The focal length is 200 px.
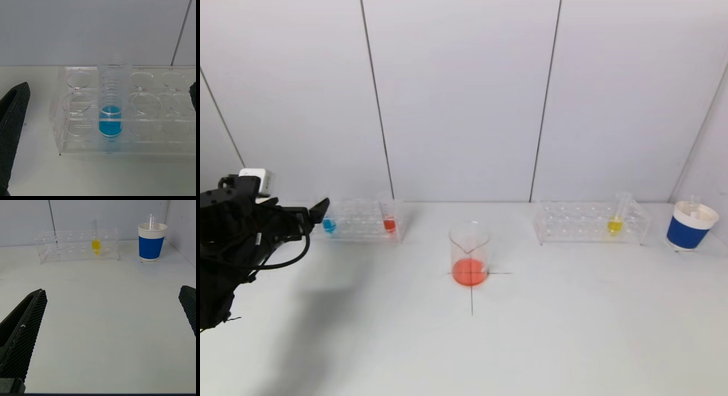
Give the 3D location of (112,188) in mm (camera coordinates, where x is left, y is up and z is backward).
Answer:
(-16, -101, -232)

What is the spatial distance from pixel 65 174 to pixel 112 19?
22.6 cm

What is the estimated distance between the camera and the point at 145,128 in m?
0.270

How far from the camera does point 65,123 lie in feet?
0.853

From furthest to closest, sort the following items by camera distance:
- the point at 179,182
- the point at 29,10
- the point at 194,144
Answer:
the point at 29,10, the point at 194,144, the point at 179,182

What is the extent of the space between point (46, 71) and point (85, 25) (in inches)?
4.51

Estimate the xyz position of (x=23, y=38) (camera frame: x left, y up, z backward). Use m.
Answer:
(0.123, 0.099, -0.333)

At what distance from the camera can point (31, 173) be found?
0.245 meters

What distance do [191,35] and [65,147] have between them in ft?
0.842

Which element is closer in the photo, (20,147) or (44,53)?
(20,147)

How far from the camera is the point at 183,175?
0.790 ft

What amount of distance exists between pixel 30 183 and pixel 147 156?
0.144 metres

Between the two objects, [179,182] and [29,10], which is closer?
[179,182]

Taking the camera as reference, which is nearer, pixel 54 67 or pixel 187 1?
pixel 187 1

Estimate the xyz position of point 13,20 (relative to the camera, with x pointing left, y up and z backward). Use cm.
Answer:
(13.1, 12.0, -30.8)

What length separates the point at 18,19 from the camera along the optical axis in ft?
1.011

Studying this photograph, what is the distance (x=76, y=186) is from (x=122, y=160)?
0.064 m

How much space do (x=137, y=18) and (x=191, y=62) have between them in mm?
133

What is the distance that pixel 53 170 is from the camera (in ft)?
0.808

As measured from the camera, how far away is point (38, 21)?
0.309 metres

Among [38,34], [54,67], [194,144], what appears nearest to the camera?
[194,144]

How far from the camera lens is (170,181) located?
23.6 cm

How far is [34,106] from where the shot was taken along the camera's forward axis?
0.320 meters
